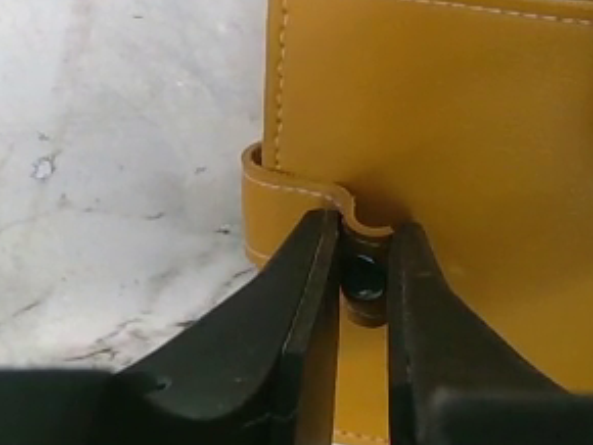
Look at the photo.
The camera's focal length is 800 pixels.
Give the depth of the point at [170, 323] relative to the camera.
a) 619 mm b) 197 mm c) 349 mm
b)
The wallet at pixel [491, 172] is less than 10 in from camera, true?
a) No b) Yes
b)
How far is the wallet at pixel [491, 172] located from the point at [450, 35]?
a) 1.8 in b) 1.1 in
b)
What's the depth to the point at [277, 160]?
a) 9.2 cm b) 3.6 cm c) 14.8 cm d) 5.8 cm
c)
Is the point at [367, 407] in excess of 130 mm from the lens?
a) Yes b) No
a)
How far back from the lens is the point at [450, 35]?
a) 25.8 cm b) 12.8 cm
b)
